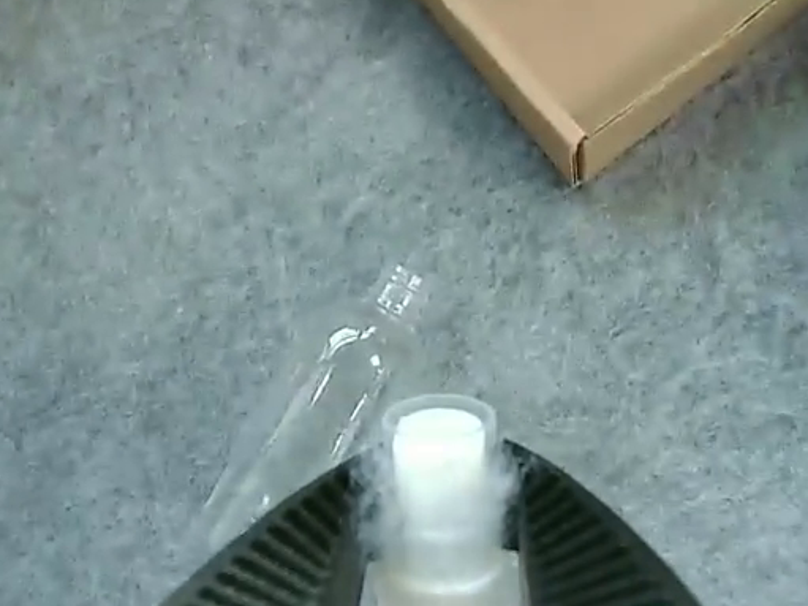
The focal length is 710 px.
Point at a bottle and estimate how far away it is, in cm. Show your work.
Position in the image: (345, 369)
Edges: (218, 547), (418, 276)
Apparent span = sqrt((418 - 218)^2 + (547 - 276)^2) = 337 px
Actual span ≈ 12.7 cm
Distance from the camera = focal length * actual span / apparent span = 710 * 12.7 / 337 = 26.8 cm
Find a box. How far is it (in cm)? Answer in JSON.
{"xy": [592, 65], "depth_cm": 24.6}
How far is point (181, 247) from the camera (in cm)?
27.8
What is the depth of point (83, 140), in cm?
28.9
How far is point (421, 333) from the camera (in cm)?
25.7
